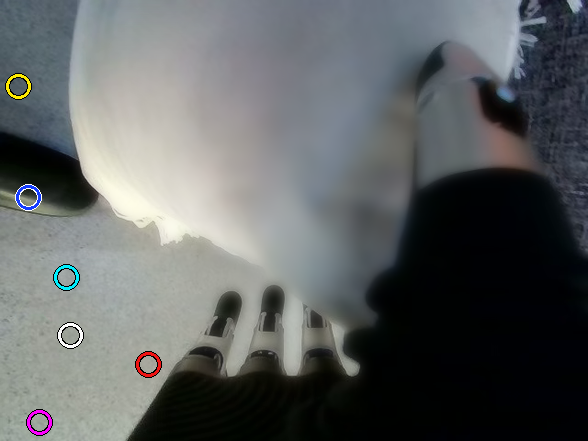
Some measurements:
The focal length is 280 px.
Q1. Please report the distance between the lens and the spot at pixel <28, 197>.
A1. Maybe 26.6 cm.

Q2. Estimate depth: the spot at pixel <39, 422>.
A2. 29.2 cm, roughly.

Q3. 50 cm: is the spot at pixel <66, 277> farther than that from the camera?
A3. no

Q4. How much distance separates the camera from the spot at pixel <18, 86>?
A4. It's about 26.0 cm away.

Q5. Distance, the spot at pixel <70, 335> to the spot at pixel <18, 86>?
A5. Straight line: 25.3 cm.

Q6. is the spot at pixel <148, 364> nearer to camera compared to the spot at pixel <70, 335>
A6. no

